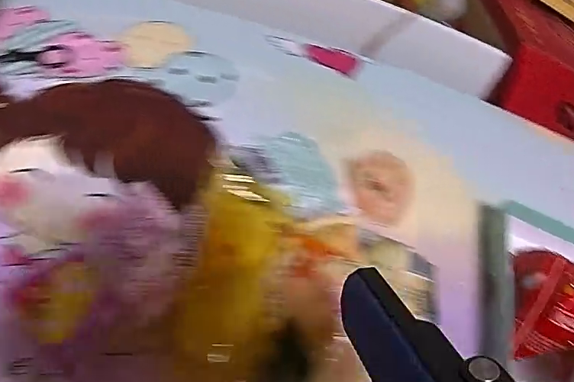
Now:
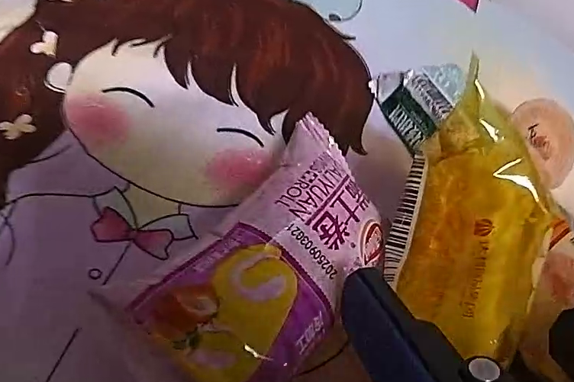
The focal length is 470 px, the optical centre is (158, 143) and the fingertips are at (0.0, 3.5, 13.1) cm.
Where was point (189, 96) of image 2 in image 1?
[73, 173]
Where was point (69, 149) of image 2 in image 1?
out of view
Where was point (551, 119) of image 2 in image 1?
[388, 167]
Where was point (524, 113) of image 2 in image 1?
[360, 165]
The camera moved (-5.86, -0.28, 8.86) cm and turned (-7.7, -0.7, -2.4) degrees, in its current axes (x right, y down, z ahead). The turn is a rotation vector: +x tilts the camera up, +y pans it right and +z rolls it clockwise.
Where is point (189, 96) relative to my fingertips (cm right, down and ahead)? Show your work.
In image 1: (73, 173)
Lens distortion: small
With the camera's turn undone = (73, 173) rotated by (7.7, 0.7, 2.4) degrees = (79, 106)
Parallax in x = 79 - 189 = -110 px
Pixels from centre = 79 - 158 = -79 px
Depth = (focal length * move right - pixels from centre * move ahead) / parallax = (470 * (-5.86) - (-79) * 8.86) / (-110) = (-2754.2 - (-699.94)) / (-110) = -2054.26 / (-110) = 18.7 cm
Right of the camera = (x - centre x) * depth / focal length = (189 - 158) * 18.7 / 470 = 1.2 cm
Down from the camera = (y - centre y) * depth / focal length = (96 - 143) * 18.7 / 470 = -1.9 cm
From the fingertips = (right, down, depth) - fingertips = (1.2, -1.9, 18.7) - (0.0, 3.5, 13.1) = (1.2, -5.4, 5.6) cm
Would the fingertips close on that exact spot? no
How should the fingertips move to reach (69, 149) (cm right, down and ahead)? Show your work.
In image 1: out of view, so can't triangulate
Depth by eye ~ 16.4 cm
Right of the camera = (x - centre x) * depth / focal length = (69 - 158) * 16.4 / 470 = -3.1 cm
Down from the camera = (y - centre y) * depth / focal length = (149 - 143) * 16.4 / 470 = 0.2 cm
From the fingertips = (right, down, depth) - fingertips = (-3.1, 0.2, 16.4) - (0.0, 3.5, 13.1) = (-3.1, -3.3, 3.3) cm
Would the fingertips close on that exact spot? no
